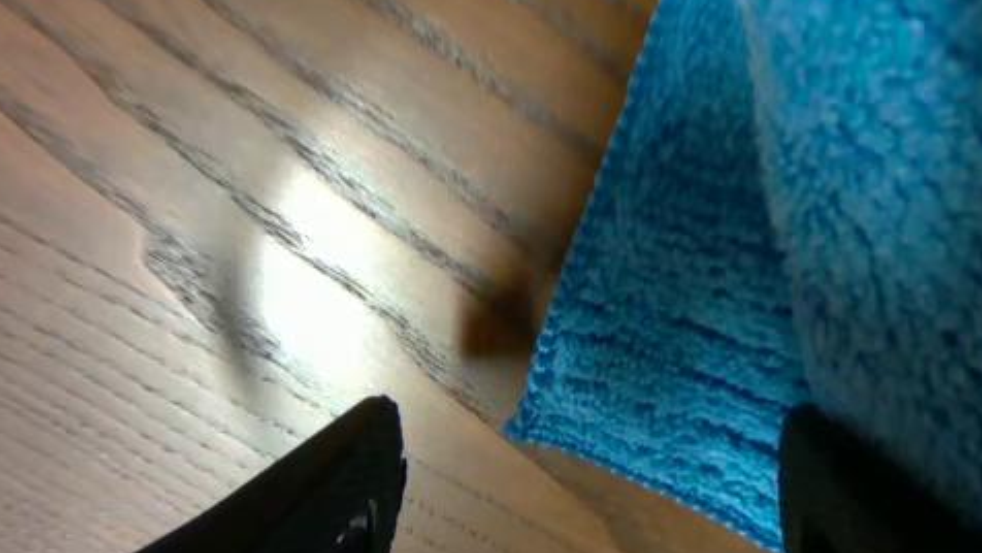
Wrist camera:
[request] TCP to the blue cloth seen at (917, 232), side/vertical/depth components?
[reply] Approximately 1.6 inches to the right, 1.4 inches up and 0.1 inches forward.
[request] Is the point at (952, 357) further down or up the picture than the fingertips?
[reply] The point at (952, 357) is further up in the picture.
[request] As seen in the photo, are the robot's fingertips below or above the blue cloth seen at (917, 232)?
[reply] In the photo, the robot's fingertips are below the blue cloth seen at (917, 232).
